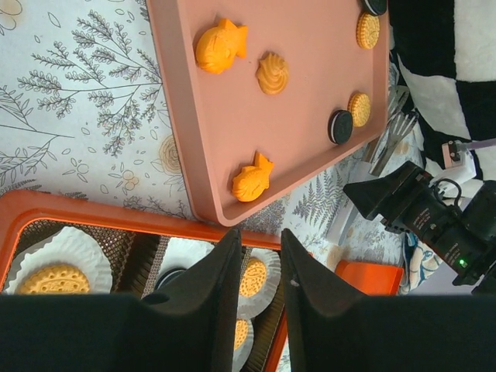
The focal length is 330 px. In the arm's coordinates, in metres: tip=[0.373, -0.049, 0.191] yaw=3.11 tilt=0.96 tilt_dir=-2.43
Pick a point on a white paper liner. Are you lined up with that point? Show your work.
White paper liner: at (84, 248)
Spot straight below the gripper: (102, 169)
Gap right in the image ~ -0.024 m
Gap up in the image ~ -0.059 m
Image right, in the arm's axes = (cos(yaw), sin(yaw)) = (cos(3.11), sin(3.11)) = (-1.000, 0.032)
Image up, in the arm's axes = (-sin(yaw), cos(yaw)) = (-0.032, -1.000)
Move = gap right * image right + gap up * image up = -0.024 * (-1.000, 0.032) + (-0.059) * (-0.032, -1.000) = (0.026, 0.058) m
Target = tip + move = (0.373, -0.049) + (0.026, 0.058) = (0.399, 0.009) m
Distance to move = sqrt(0.026**2 + 0.058**2) = 0.064 m
Lined up (within 0.02 m)? 0.064 >= 0.02, so no
